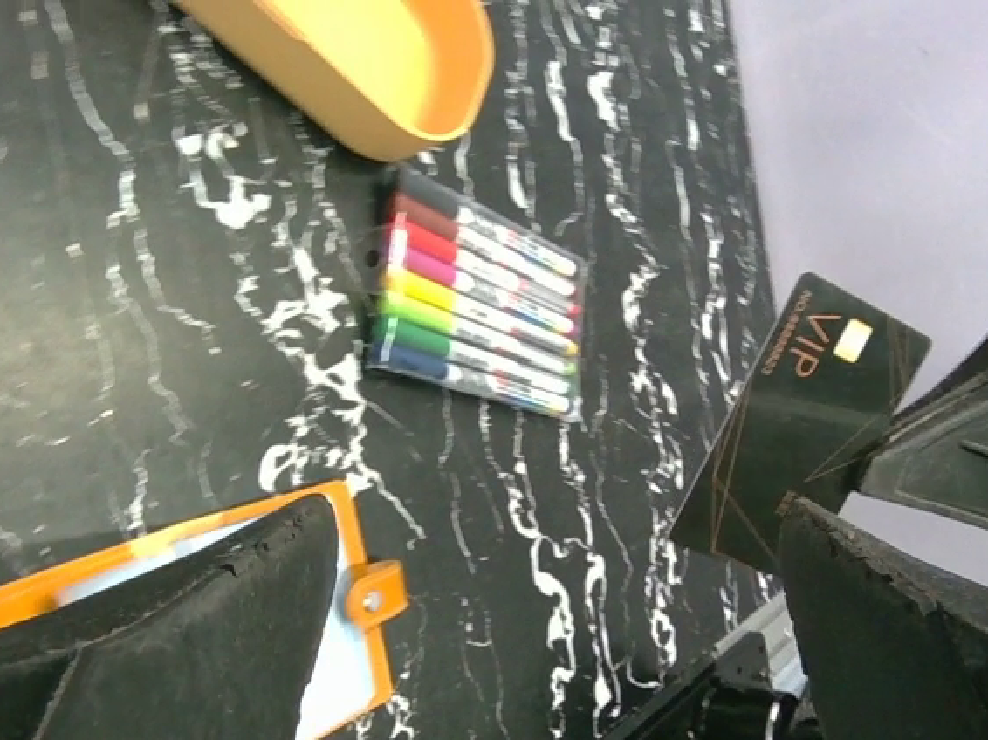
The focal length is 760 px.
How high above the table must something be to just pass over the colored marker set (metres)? 0.016
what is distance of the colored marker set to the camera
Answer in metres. 0.397
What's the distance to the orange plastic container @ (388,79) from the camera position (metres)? 0.379
